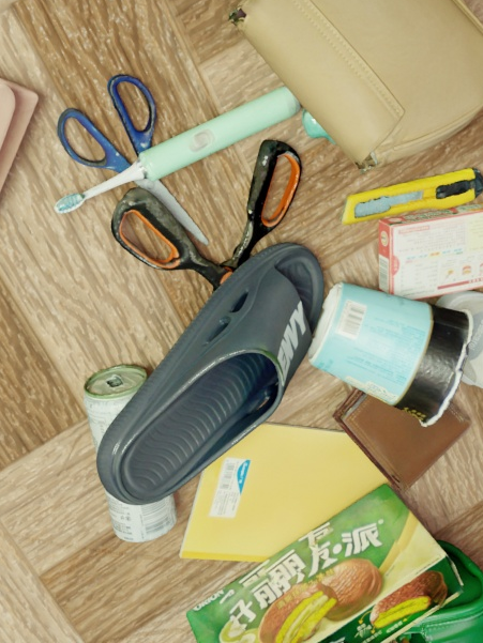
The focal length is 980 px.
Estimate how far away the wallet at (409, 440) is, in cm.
94.8
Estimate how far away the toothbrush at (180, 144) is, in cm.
79.2
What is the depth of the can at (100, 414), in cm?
84.6
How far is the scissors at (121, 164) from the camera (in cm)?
80.4
